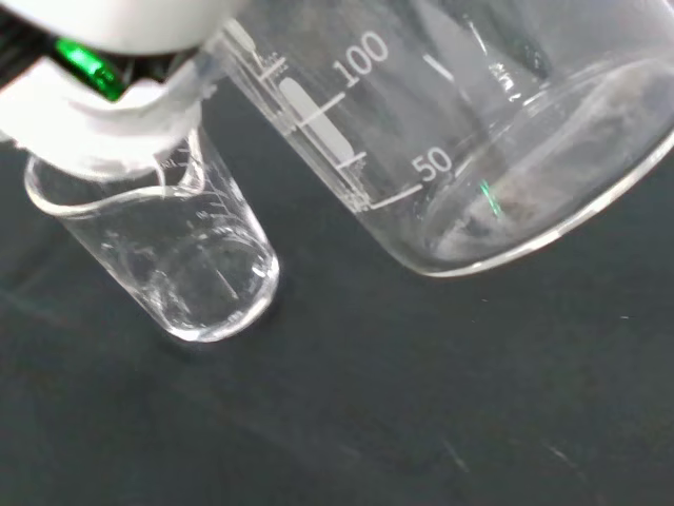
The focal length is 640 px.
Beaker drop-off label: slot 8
What is the depth value of the spot at (348, 422)? Write numbers in words.
twenty-five centimetres
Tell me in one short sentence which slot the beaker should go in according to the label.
The beaker should go in slot 8.
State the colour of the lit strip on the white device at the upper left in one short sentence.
The lit strip is green.
please estimate depth for pixel (620, 424)
Write numbers in words.
twenty-three centimetres
Which has the larger distance to the camera, pixel (630, 490) or pixel (548, 252)?
pixel (548, 252)
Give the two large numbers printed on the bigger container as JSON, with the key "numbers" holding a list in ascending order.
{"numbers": [50, 100]}
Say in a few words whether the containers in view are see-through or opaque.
See-through
how far apart the spot at (348, 422) and pixel (72, 450)
Write numbers in words.
twelve centimetres
